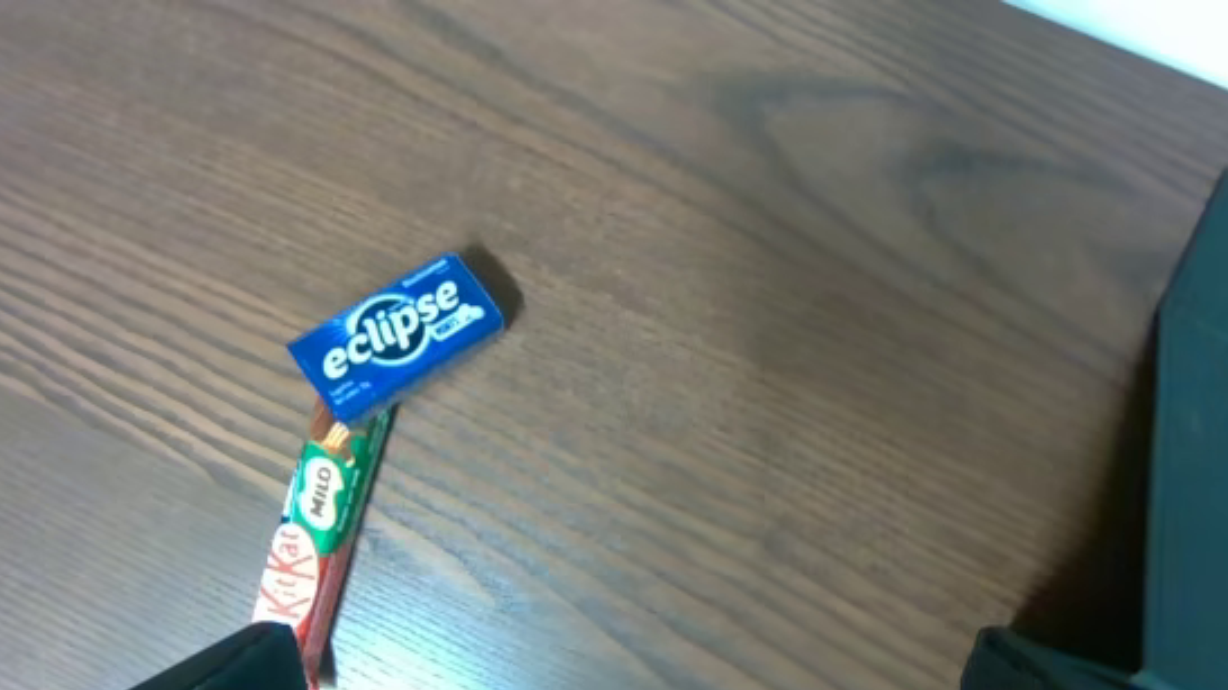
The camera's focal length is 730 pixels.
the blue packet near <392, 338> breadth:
3.9 cm
